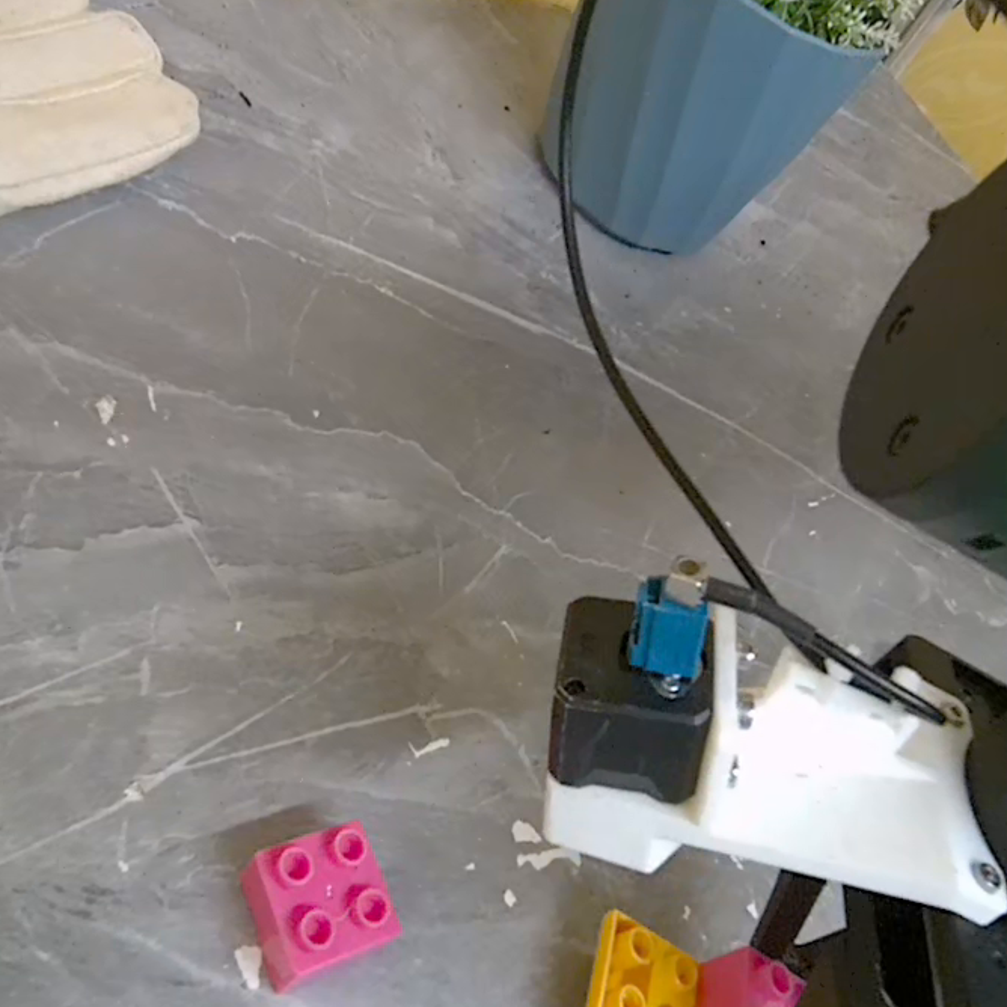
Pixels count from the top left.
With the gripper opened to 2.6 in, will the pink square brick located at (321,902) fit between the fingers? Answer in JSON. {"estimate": true}
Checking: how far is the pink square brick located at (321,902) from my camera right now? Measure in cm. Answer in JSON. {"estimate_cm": 26}
